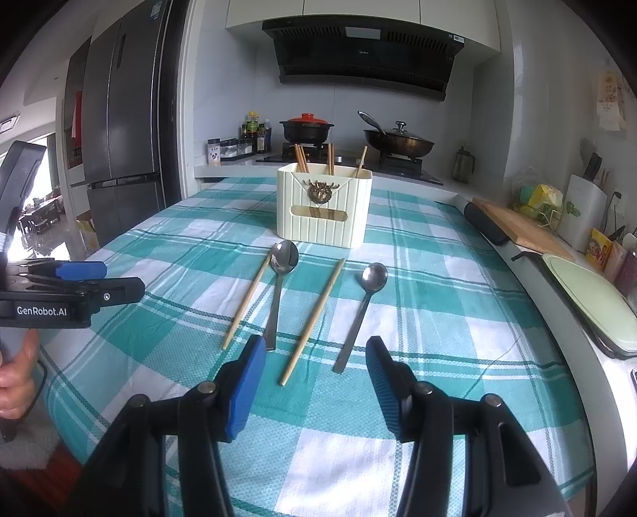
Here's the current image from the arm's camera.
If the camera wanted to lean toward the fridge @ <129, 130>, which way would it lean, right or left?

left

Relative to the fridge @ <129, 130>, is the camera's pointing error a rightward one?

yes

